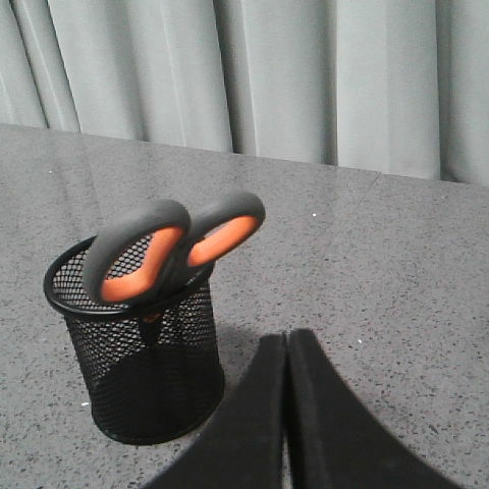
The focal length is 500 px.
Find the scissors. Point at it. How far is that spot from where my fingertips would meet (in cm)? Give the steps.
Where the fingertips would meet: pixel (291, 369), depth ≈ 11.7 cm
Scissors: pixel (181, 247), depth ≈ 22.1 cm
Forward = object depth − fingertip depth = 22.1 − 11.7 = 10.4 cm
Right of the fingertips ≈ -4.8 cm
Down from the fingertips ≈ -2.6 cm
Total distance = √(forward² + right² + down²) = √(10.4² + (-4.8)² + (-2.6)²) = 11.7 cm
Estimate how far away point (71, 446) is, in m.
0.28
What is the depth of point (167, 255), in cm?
22.1
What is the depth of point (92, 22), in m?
0.70
